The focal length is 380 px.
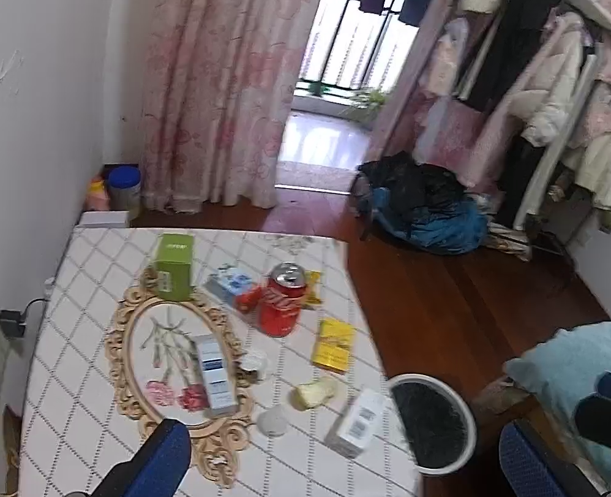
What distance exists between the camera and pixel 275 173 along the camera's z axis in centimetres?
160.8

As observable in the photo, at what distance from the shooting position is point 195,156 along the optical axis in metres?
1.397

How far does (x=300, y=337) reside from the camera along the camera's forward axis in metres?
0.594

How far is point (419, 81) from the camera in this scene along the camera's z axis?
4.656 feet

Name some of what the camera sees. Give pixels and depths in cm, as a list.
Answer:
- red soda can (281, 308): 54.5 cm
- blue-white carton (212, 375): 47.0 cm
- food scrap (315, 391): 51.4 cm
- yellow packet (333, 344): 58.7 cm
- white-rimmed bin (431, 423): 81.1 cm
- green box (173, 266): 54.9 cm

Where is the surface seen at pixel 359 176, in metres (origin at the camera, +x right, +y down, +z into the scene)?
(0.260, -0.364, 1.842)

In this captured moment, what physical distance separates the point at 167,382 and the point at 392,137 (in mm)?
1450

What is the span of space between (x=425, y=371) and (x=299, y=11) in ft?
4.425

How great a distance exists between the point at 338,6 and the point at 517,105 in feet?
6.161

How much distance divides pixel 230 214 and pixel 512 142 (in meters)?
1.293

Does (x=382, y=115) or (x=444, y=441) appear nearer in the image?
(x=444, y=441)

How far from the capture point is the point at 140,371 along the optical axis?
18.84 inches

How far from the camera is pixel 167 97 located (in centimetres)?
119.6

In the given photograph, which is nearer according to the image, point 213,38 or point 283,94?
point 213,38

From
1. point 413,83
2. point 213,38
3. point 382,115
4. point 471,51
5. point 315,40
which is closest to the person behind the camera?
point 213,38

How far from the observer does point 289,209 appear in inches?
66.86

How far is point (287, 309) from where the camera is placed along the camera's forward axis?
54.4 centimetres

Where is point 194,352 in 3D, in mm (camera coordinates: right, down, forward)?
(-168, 148, 527)
